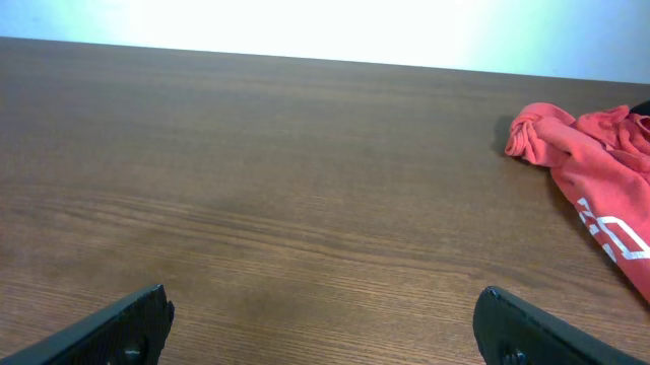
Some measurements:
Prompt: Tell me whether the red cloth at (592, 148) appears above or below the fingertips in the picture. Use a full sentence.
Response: In the picture, the red cloth at (592, 148) is above the fingertips.

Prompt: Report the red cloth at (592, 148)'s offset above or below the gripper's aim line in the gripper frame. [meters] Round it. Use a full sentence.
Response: The up/down move of the end effector in its own frame that lines it up with the red cloth at (592, 148) is 0.03 meters down.

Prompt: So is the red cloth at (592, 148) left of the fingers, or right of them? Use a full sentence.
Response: For alignment with the red cloth at (592, 148), the direction of travel is right.

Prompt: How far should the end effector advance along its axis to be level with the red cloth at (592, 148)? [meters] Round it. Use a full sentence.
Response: For the fingertips to be even with the red cloth at (592, 148), the arm must advance 0.24 meters.

